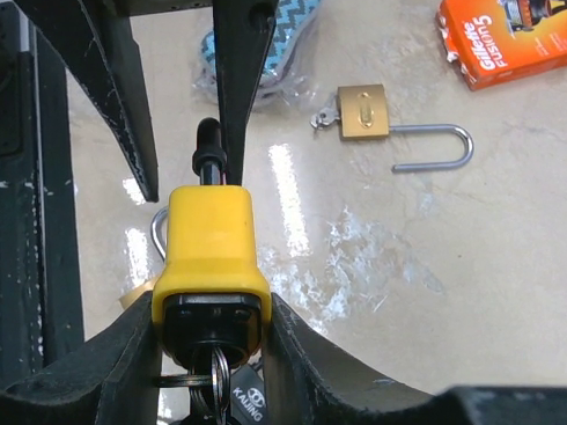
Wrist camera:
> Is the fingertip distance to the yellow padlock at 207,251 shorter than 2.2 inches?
yes
